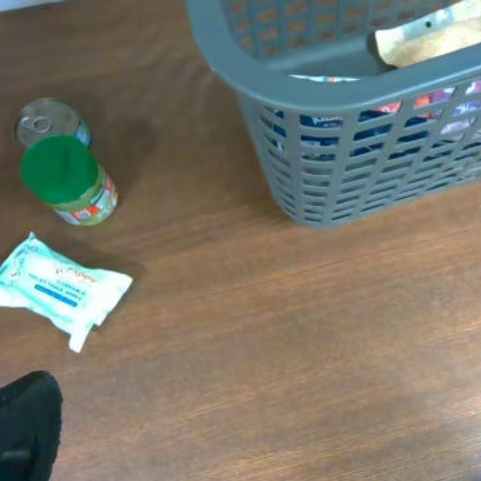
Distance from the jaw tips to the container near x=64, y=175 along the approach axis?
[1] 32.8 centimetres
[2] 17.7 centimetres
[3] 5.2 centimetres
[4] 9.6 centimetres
1
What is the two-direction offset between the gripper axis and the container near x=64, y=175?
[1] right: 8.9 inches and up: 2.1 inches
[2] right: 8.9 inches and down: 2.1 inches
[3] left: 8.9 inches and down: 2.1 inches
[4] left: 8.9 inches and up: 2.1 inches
3
